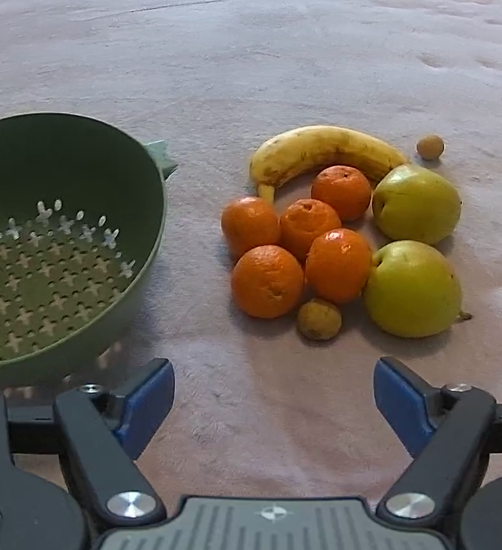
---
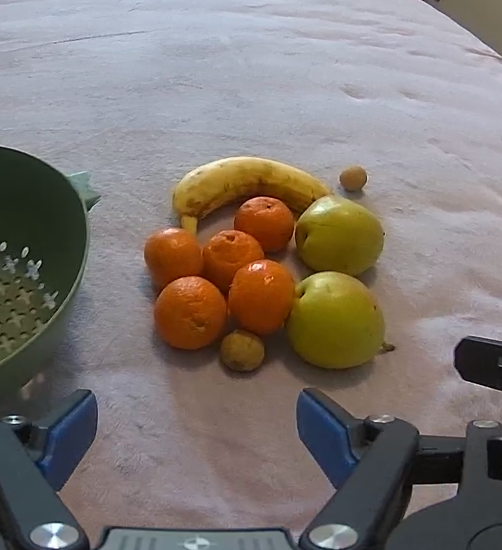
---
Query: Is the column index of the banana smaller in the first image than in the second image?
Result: no
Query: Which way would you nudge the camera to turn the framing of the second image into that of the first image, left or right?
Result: left
